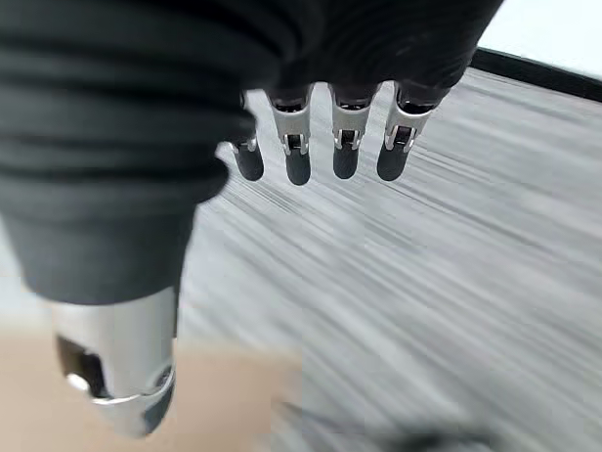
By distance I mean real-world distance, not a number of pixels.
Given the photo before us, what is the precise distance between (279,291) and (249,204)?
257 millimetres

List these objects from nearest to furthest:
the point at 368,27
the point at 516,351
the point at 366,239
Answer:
1. the point at 368,27
2. the point at 516,351
3. the point at 366,239

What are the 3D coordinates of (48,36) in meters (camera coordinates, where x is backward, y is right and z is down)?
(-0.036, -0.030, -0.023)

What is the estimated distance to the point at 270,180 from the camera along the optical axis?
840 millimetres

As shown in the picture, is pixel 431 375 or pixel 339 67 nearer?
pixel 339 67

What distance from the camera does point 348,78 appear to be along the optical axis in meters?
0.090

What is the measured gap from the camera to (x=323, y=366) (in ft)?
2.062

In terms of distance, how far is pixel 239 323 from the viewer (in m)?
0.715

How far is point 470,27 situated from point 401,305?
0.618 meters

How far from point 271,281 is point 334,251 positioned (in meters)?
0.169

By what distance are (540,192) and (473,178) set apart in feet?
0.405

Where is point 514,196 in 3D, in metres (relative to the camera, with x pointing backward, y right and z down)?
(-0.651, 0.437, -0.060)

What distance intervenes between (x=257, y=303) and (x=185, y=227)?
68.8cm

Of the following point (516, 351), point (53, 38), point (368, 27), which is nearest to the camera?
point (53, 38)

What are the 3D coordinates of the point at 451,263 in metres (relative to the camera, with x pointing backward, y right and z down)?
(-0.634, 0.308, 0.077)

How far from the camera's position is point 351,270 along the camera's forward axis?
0.686 meters

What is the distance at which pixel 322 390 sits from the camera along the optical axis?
0.611 metres

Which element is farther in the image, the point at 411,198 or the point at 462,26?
the point at 411,198

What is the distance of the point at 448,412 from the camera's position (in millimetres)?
541

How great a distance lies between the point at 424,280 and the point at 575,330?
0.252 metres

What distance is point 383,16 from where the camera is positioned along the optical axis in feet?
0.225

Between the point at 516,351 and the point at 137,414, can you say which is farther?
the point at 516,351

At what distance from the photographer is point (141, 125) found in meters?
0.044
